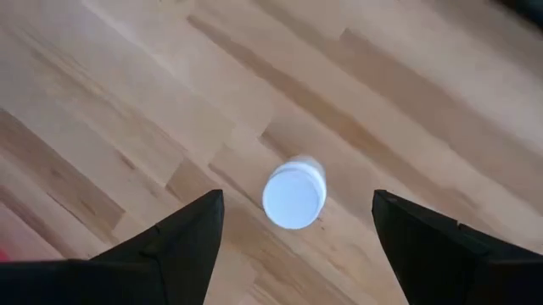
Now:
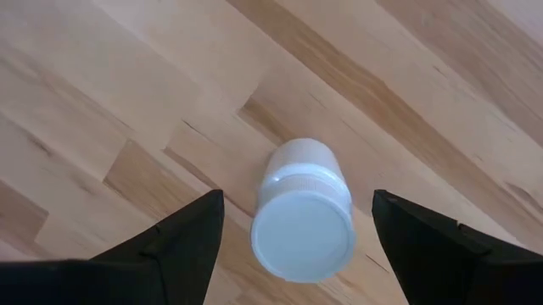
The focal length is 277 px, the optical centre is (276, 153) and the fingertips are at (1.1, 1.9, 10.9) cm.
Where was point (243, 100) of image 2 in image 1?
[262, 130]
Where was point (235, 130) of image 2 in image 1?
[256, 150]
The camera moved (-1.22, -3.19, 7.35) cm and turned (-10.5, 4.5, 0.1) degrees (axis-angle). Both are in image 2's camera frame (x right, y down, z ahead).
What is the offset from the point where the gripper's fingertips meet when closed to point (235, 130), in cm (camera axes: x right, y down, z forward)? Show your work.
In image 1: (256, 150)
Lens distortion: small
With the camera's turn undone = (256, 150) rotated by (10.5, -4.5, -0.1) degrees = (233, 98)
Shift in y = 98 − 130 = -32 px
Pixels from centre = 98 − 153 = -55 px
Depth = (focal length × move down − pixels from centre × move ahead) ÷ shift = (277 × (-3.19) − (-55) × 7.35) ÷ (-32) = (-883.63 − (-404.25)) ÷ (-32) = -479.38 ÷ (-32) = 15.0 cm
Right of the camera = (x − centre x) × depth ÷ focal length = (235 − 276) × 15.0 ÷ 277 = -2.2 cm
Down from the camera = (y − centre y) × depth ÷ focal length = (130 − 153) × 15.0 ÷ 277 = -1.2 cm
Offset = (right, down, depth) − fingertips = (-2.2, -1.2, 15.0) − (1.1, 1.9, 10.9) = (-3.3, -3.1, 4.1) cm
Is that point where the fingertips would close? no
